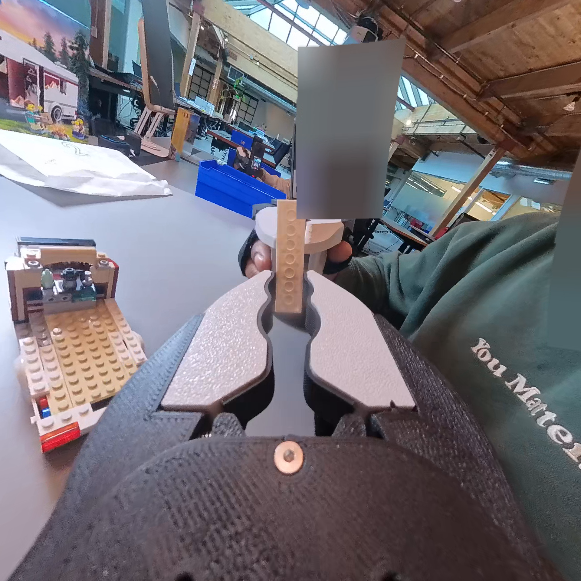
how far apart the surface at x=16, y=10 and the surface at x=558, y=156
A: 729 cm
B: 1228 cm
A
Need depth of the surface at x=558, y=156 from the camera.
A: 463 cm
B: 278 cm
A
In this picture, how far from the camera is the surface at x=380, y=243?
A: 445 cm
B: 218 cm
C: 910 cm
A
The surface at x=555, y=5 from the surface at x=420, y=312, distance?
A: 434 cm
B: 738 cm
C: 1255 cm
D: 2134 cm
A
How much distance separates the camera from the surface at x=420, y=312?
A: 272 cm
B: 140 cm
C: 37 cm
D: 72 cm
C
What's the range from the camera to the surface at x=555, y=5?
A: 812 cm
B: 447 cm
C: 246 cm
C
